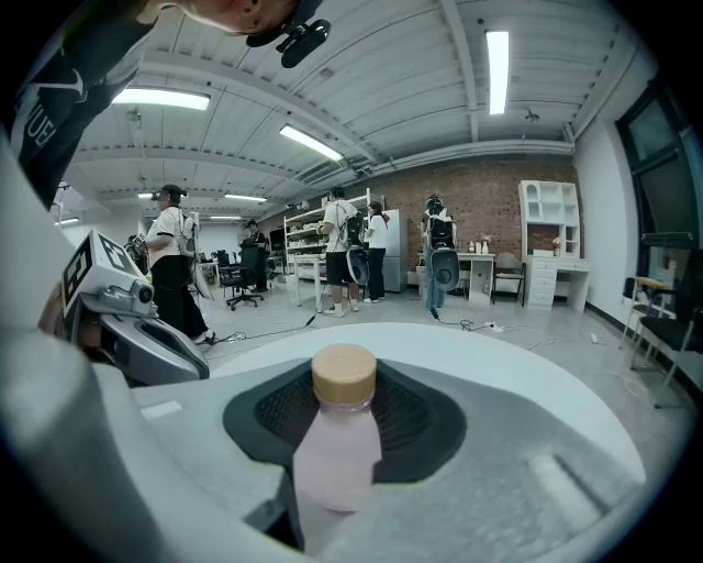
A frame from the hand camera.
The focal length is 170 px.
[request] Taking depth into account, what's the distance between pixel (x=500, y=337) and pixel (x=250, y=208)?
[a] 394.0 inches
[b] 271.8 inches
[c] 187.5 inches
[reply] [b]
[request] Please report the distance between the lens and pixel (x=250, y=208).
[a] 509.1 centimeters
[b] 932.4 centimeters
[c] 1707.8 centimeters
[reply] [a]
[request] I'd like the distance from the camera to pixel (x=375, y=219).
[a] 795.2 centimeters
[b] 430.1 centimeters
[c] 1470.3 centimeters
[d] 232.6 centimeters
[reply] [d]
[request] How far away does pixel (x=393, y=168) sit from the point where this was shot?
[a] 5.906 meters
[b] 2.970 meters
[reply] [b]
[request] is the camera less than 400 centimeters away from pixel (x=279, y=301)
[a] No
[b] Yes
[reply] [b]
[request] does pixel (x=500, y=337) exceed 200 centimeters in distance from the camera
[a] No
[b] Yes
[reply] [a]
